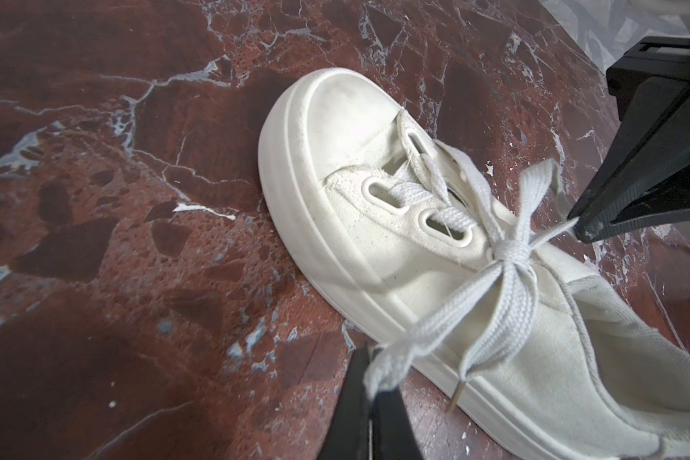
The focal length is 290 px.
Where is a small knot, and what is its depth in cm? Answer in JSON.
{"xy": [515, 251], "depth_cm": 12.0}
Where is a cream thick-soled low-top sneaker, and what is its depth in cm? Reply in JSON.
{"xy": [469, 289], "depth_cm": 10.9}
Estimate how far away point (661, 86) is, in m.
0.143
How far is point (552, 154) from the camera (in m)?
0.318
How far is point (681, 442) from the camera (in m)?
0.112
